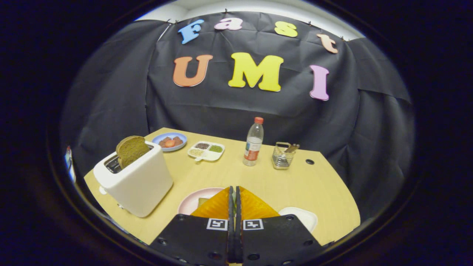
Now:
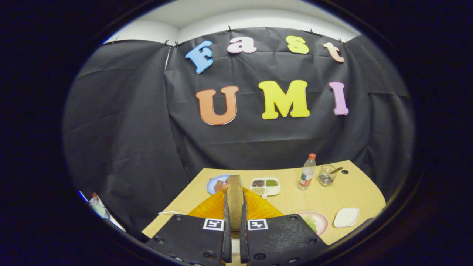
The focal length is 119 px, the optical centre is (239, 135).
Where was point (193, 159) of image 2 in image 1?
[158, 118]
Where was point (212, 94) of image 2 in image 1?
[188, 60]
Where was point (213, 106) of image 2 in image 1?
[185, 70]
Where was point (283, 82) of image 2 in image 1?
[258, 56]
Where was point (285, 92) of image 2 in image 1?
[257, 64]
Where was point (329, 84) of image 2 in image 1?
[311, 66]
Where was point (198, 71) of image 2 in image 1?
[183, 42]
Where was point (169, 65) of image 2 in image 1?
[162, 37]
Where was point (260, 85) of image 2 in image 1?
[233, 55]
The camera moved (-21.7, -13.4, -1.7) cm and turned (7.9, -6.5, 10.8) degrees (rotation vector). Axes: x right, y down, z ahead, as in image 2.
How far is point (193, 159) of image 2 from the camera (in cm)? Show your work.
In image 1: (158, 118)
Lens distortion: too large to triangulate
Estimated depth ≈ 93.5 cm
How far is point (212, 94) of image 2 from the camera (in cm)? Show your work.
In image 1: (188, 60)
Lens distortion: too large to triangulate
Estimated depth ≈ 80.9 cm
